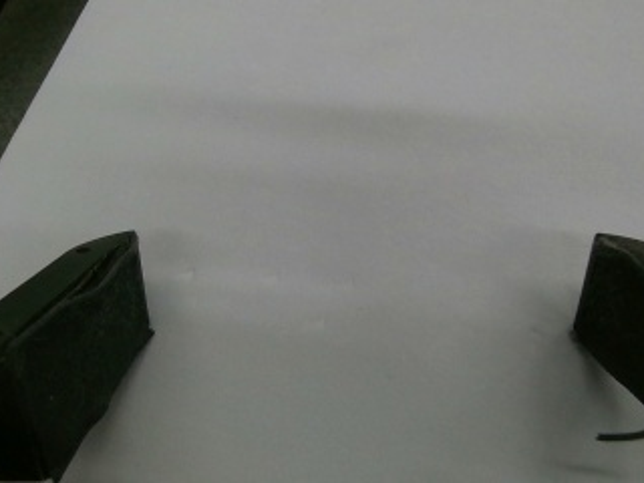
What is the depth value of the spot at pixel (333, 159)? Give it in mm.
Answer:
Roughly 119 millimetres
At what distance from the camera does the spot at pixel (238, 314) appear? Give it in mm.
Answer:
Roughly 103 millimetres
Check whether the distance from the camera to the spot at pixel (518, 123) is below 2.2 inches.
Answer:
No
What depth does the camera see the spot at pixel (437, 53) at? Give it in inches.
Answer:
Roughly 5.3 inches
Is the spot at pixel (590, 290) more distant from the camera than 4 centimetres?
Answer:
Yes
